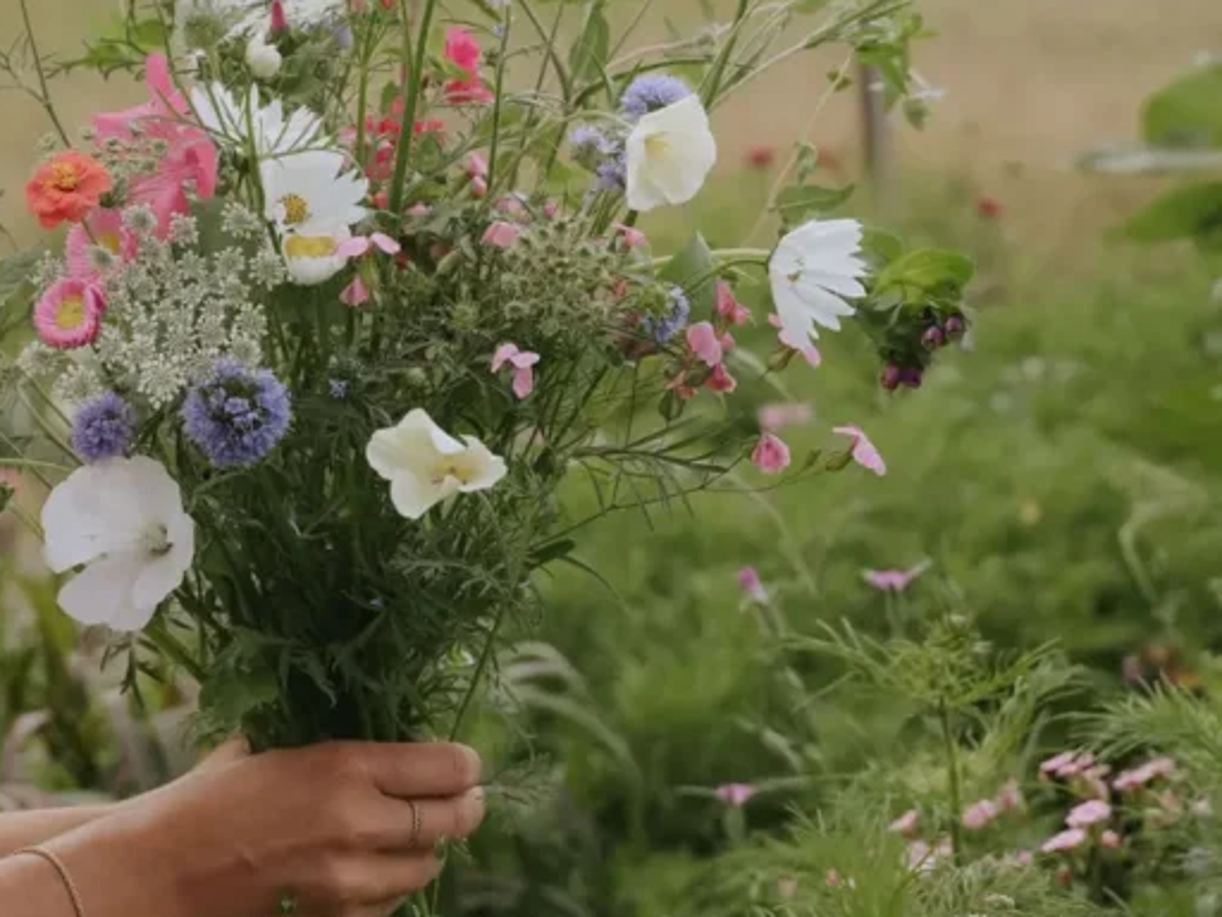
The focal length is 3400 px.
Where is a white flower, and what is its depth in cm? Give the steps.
Location: (118, 540)
Edges: (110, 629), (122, 459)
Apparent size = √((122 - 110)² + (629 - 459)²) = 170 px
Real size ≈ 6.1 cm
Distance = focal length · real size / apparent size = 3400 · 6.1 / 170 = 122.0 cm
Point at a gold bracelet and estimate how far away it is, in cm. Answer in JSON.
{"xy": [77, 915], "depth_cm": 132.8}
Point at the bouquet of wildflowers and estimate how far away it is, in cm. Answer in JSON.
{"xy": [373, 225], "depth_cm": 125.5}
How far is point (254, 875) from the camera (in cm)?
133.1
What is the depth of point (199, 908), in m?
1.34
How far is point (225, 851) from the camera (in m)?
1.33
